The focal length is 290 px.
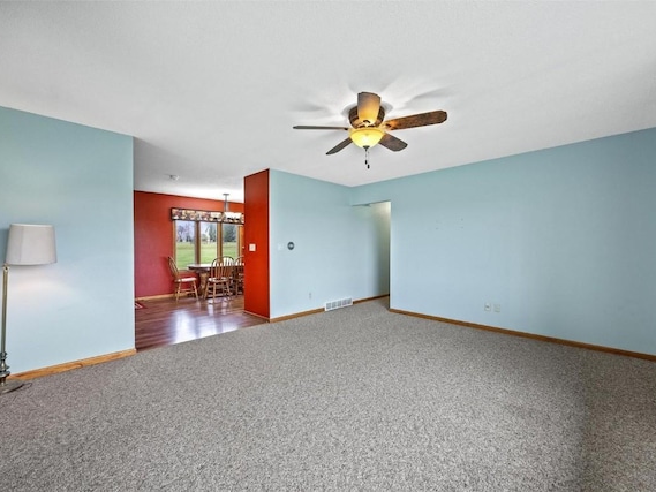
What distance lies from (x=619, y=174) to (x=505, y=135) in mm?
1346

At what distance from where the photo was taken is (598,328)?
3.55 meters

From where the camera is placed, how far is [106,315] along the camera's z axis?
3.02 meters

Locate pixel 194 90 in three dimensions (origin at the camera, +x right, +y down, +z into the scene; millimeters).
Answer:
(-1081, -1251, 2287)

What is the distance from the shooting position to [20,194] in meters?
2.56

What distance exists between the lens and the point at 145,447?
171 centimetres

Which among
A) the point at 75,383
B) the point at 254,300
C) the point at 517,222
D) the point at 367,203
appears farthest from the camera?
the point at 367,203

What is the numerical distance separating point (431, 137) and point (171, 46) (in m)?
2.70

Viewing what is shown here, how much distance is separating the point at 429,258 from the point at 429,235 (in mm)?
390

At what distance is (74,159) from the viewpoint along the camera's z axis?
284cm

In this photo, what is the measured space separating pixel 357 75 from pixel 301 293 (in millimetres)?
3737

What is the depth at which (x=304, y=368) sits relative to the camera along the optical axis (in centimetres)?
292

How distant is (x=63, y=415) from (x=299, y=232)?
3693 millimetres

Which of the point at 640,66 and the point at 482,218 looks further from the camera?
the point at 482,218

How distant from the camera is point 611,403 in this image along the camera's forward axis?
92.1 inches

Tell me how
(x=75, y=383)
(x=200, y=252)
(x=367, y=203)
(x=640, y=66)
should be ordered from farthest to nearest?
1. (x=200, y=252)
2. (x=367, y=203)
3. (x=75, y=383)
4. (x=640, y=66)

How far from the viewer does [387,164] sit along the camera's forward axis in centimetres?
447

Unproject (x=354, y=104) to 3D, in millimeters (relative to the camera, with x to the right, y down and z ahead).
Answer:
(221, -1225, 2520)

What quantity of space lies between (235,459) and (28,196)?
2.99m

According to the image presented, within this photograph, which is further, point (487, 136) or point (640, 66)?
point (487, 136)

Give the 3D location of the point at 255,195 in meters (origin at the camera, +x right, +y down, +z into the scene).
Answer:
(-1.28, -0.88, 4.99)

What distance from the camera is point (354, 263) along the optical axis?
6124 millimetres

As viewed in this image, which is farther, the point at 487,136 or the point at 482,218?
the point at 482,218
